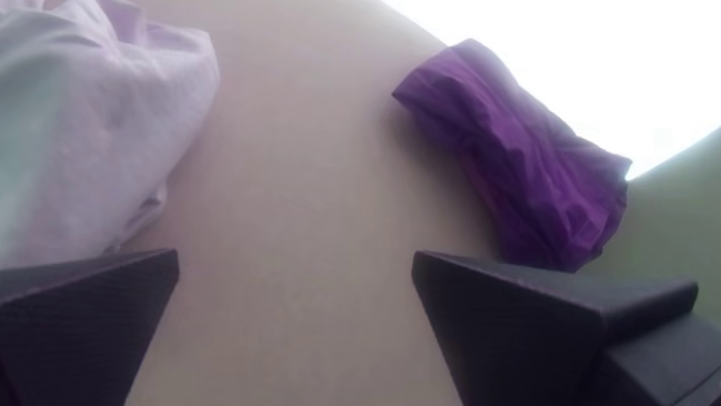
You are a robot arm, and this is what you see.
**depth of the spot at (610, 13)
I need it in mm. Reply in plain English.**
Estimated at 507 mm.

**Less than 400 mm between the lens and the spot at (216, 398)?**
Yes.

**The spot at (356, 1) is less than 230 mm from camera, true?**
No.

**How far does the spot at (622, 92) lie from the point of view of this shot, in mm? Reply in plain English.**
Somewhere near 601 mm.

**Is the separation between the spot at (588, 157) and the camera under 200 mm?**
No.

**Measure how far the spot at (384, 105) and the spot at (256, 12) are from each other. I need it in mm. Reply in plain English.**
About 170 mm, straight-line.

